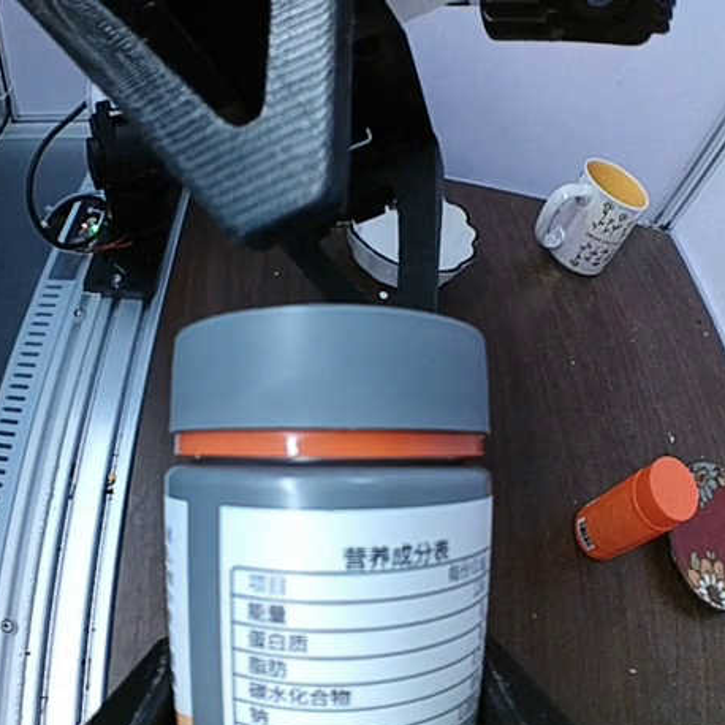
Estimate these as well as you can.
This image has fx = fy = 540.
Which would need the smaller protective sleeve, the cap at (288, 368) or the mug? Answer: The cap.
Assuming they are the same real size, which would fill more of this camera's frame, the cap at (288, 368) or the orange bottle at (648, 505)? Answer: The cap.
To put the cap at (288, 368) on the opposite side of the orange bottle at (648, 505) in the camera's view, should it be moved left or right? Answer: Right.
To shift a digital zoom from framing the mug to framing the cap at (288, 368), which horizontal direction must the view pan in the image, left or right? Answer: Left.
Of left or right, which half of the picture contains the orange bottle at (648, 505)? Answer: Right.
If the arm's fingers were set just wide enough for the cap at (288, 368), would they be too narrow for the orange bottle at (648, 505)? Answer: Yes.
